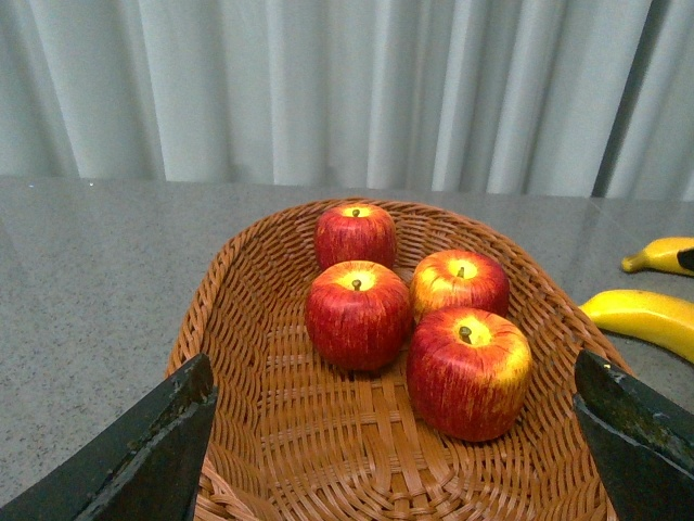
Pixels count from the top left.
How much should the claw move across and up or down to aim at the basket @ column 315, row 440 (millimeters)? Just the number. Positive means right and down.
(-27, 137)
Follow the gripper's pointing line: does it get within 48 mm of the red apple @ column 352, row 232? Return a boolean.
False
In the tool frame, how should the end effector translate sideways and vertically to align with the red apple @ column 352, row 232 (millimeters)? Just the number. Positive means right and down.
(-4, 77)
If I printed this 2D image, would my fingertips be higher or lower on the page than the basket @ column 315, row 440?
Higher
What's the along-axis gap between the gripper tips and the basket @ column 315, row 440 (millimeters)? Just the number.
85
